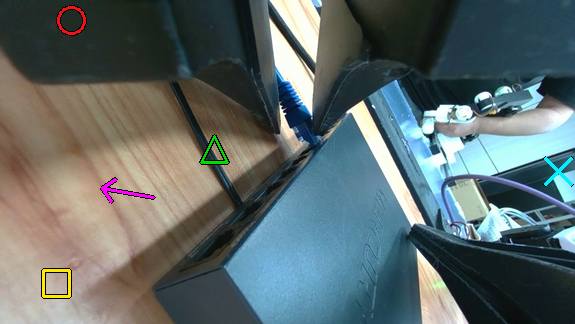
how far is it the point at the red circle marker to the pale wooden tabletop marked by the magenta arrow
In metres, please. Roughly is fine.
0.05
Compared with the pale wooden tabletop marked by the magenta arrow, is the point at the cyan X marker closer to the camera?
no
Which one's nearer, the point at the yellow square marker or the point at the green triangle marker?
point at the yellow square marker
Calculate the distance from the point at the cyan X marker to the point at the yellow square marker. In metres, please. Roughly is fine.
4.90
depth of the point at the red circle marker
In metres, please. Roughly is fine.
0.03
